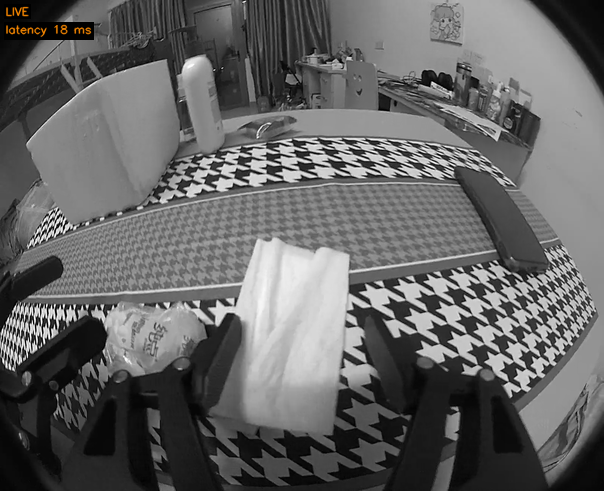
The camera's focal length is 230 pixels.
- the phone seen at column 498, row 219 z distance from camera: 17 cm
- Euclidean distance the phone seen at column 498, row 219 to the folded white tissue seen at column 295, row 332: 22 cm
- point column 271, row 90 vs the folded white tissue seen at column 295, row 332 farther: point column 271, row 90
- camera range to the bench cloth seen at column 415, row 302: 14 cm
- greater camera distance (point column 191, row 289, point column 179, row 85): point column 179, row 85
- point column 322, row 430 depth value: 9 cm
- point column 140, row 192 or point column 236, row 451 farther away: point column 140, row 192
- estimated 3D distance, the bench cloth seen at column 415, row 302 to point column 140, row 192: 29 cm
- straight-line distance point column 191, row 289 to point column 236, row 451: 11 cm
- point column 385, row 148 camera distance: 28 cm
